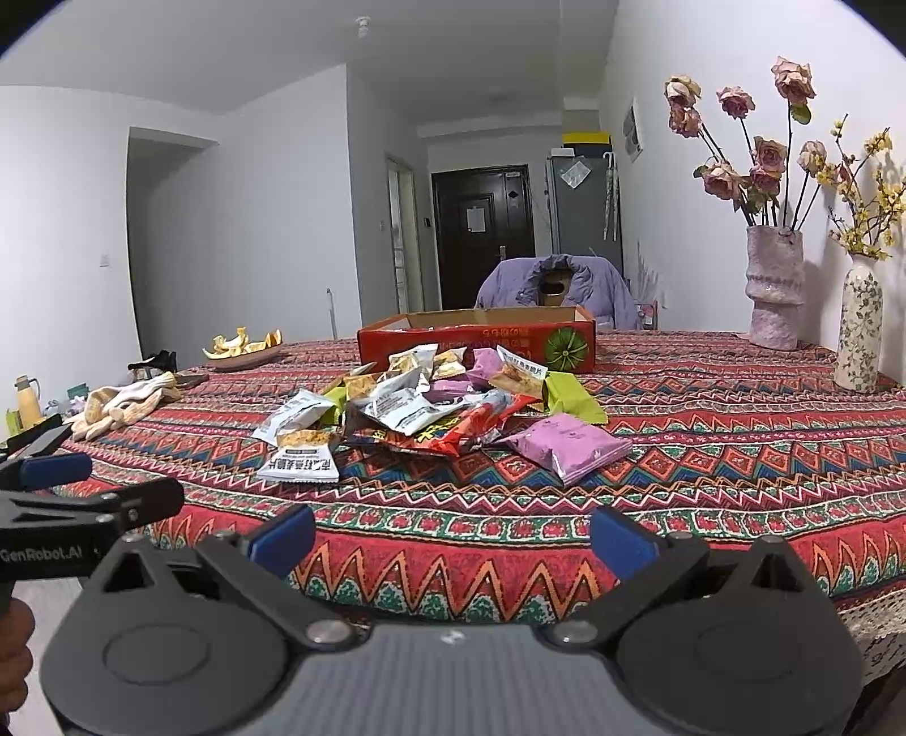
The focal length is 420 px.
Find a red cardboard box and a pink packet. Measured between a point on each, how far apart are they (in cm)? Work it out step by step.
Red cardboard box: pixel (555, 338), depth ≈ 52.4 cm
Pink packet: pixel (567, 445), depth ≈ 29.2 cm
Difference across the image ≈ 12.5 cm
Depth difference = 52.4 − 29.2 = 23.2 cm
Total distance = √(difference across the image² + depth difference²) = √(12.5² + 23.2²) = 26.4 cm
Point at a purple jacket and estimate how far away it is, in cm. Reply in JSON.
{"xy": [599, 290], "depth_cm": 136.6}
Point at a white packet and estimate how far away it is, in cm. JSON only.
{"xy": [303, 410], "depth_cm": 41.3}
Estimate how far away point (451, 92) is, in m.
3.274
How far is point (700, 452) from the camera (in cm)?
29.5
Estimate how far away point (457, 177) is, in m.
4.534
